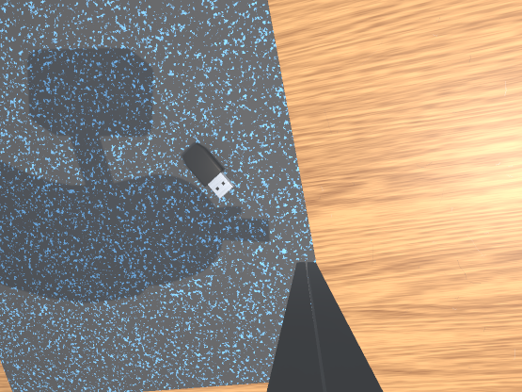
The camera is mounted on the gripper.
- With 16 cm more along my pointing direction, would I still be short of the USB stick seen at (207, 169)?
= No
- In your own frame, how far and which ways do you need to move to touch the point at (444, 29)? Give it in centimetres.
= 7.9 to the right, then 9.3 up, then 9.9 forward
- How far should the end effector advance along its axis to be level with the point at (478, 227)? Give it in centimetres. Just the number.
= 7.9
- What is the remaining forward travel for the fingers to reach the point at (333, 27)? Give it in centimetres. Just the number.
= 10.9
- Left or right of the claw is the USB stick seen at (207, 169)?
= left
